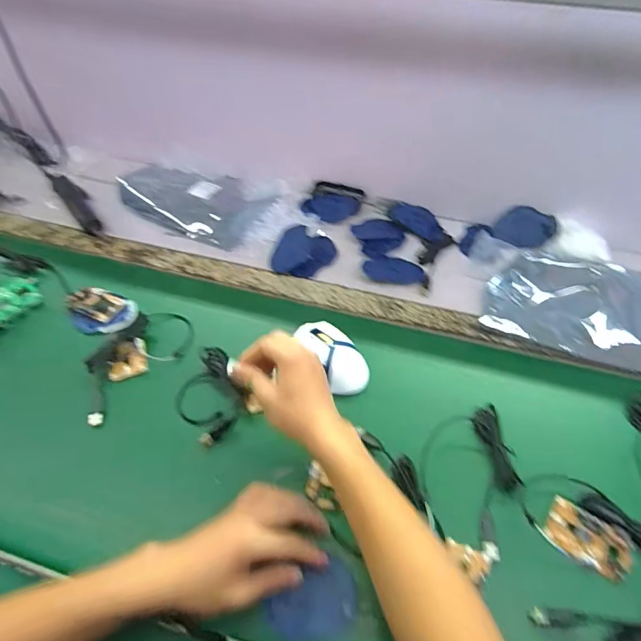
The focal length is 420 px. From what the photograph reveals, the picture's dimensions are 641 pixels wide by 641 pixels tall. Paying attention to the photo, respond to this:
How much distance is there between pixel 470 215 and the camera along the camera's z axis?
0.85m

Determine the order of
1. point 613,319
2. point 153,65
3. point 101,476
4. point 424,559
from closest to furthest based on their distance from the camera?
point 424,559
point 613,319
point 101,476
point 153,65

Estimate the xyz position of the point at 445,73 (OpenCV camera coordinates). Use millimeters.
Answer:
(199, -393, 623)

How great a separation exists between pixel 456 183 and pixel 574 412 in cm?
48.2

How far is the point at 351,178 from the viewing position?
2.735 ft

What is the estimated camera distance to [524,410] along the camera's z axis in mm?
538

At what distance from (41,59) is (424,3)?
0.73 meters

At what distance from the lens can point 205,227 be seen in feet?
2.69

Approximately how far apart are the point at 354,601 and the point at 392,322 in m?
0.35

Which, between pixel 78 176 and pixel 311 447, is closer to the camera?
pixel 311 447

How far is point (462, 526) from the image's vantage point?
45.5 cm

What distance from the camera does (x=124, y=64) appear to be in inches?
31.09

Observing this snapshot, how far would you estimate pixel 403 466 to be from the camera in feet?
1.62

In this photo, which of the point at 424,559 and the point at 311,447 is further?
the point at 311,447

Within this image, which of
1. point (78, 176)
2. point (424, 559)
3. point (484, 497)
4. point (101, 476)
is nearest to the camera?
point (424, 559)

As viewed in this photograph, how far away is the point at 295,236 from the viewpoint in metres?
0.78

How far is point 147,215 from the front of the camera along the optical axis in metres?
0.85

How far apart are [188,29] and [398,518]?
31.16 inches

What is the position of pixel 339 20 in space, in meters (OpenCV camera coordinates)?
(0.030, -0.464, 0.616)

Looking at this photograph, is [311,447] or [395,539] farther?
[311,447]

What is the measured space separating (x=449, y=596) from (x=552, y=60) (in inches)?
26.60

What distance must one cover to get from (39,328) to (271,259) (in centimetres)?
37.7

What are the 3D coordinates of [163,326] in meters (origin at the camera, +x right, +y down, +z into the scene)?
(-0.235, 0.006, 0.688)
